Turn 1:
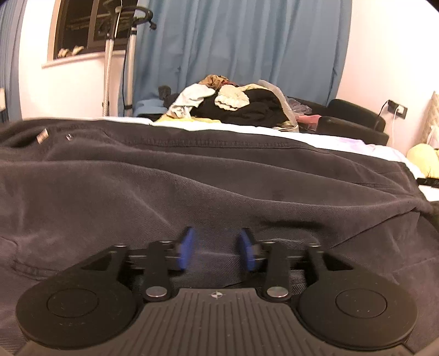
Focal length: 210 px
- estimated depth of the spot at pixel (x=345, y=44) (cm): 125.2
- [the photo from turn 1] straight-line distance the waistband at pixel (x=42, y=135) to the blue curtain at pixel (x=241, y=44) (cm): 139.0
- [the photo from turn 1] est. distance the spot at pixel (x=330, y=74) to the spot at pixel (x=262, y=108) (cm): 110.5
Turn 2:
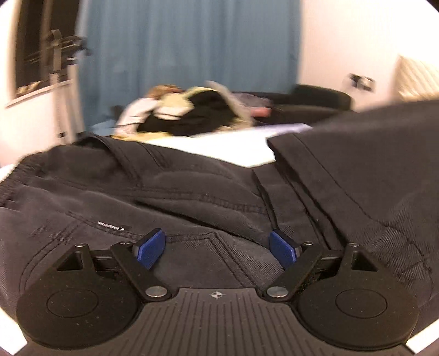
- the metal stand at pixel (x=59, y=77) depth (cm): 91.1
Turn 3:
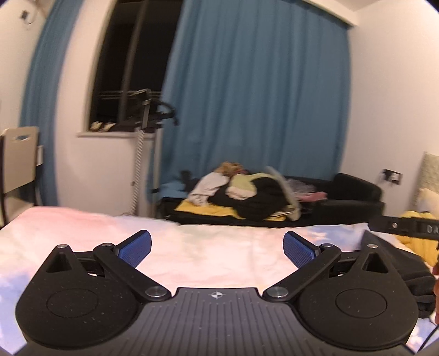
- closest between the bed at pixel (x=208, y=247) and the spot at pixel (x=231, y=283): spot at pixel (x=231, y=283)
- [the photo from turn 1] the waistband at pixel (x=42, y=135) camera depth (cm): 19.2
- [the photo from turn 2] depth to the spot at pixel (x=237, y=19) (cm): 102.7
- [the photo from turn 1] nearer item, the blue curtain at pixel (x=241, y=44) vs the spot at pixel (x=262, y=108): spot at pixel (x=262, y=108)
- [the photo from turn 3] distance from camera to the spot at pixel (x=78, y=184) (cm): 149.0
